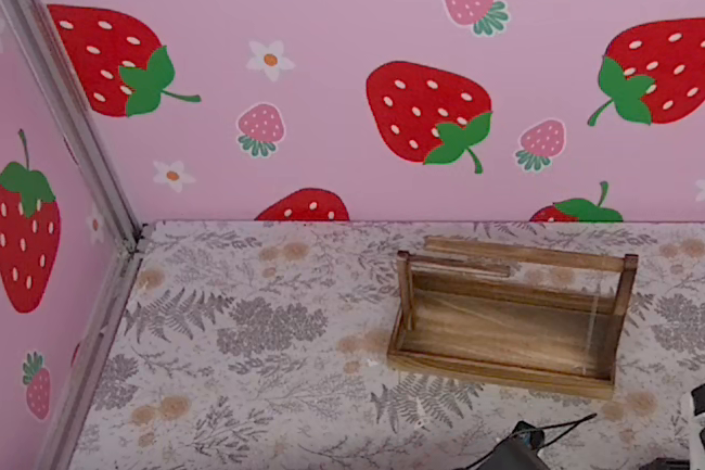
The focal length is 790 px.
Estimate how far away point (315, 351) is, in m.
1.09
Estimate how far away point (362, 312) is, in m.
1.14
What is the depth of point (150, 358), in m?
1.09
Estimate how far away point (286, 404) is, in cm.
104.4
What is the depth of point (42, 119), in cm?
105.7
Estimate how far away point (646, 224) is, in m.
1.24
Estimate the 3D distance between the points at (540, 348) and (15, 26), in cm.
77.7
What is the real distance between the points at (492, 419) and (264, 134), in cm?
52.8
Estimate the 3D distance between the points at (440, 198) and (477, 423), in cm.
38.7
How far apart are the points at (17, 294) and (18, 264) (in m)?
0.04
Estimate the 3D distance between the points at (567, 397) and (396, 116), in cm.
46.3
